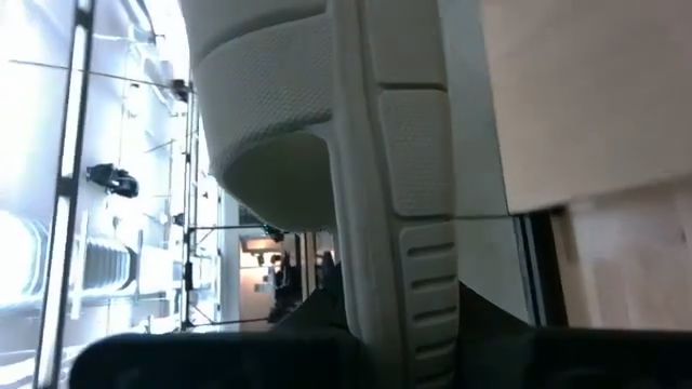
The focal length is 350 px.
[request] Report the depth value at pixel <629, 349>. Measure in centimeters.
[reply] approximately 3.5 cm
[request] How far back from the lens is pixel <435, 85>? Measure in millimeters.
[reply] approximately 63 mm
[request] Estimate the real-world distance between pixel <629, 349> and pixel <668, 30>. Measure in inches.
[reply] approximately 8.1 in
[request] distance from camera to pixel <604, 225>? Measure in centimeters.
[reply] approximately 24.3 cm
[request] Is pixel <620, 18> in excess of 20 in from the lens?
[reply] no
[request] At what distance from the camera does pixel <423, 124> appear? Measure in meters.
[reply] approximately 0.061 m
